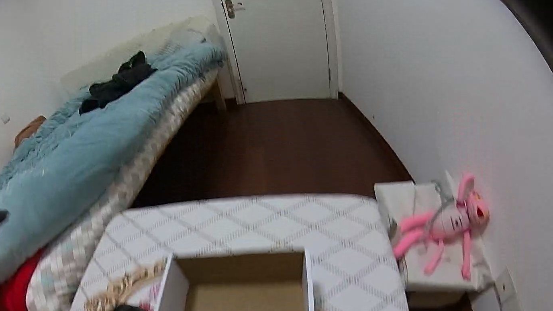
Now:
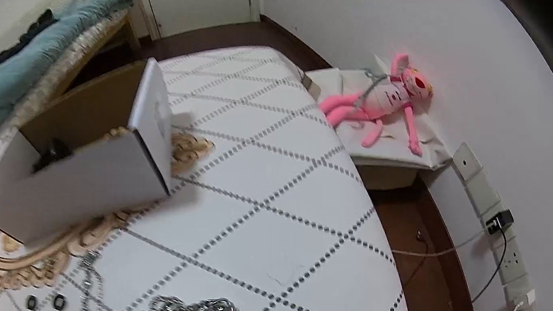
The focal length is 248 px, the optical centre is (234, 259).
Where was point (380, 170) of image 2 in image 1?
[434, 293]
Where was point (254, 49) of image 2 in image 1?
[362, 204]
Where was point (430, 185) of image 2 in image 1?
[474, 302]
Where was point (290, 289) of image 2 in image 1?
out of view
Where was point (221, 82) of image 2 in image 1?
[340, 251]
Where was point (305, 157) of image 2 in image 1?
out of view
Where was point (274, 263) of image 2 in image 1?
out of view
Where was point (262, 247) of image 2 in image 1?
out of view
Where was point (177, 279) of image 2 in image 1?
out of view
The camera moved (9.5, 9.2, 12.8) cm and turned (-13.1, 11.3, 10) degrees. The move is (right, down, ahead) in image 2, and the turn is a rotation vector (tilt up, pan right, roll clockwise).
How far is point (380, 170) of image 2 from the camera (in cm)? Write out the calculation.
Match in image 1: (434, 293)
Lens distortion: too large to triangulate
Estimated depth ≈ 51.5 cm
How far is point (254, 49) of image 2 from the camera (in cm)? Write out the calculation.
Match in image 1: (362, 204)
Lens distortion: too large to triangulate
Estimated depth ≈ 27.3 cm
